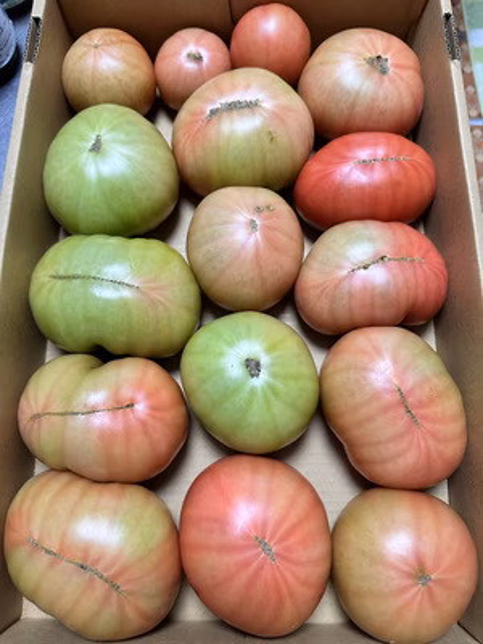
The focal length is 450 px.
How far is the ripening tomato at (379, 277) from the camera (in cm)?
31.9
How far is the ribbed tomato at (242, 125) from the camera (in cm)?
33.3
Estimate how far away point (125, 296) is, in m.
0.275
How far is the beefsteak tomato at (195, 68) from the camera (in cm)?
37.1
